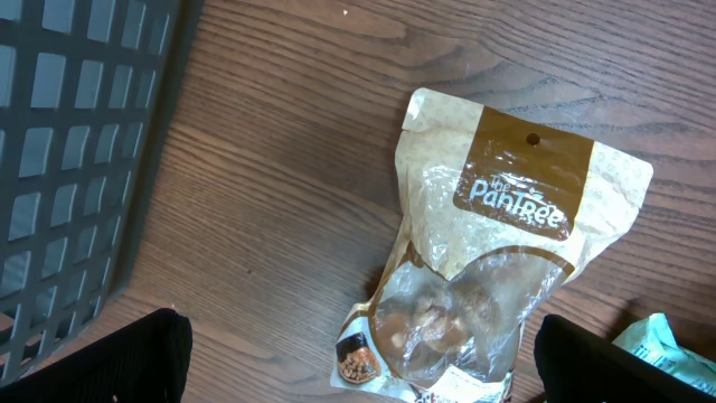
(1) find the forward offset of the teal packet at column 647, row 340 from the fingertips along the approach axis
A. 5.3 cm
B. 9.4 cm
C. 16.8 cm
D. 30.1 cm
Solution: B.
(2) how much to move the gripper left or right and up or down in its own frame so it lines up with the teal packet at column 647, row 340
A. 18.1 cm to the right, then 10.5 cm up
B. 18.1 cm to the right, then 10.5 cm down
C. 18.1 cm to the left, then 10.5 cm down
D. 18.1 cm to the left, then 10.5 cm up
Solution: B.
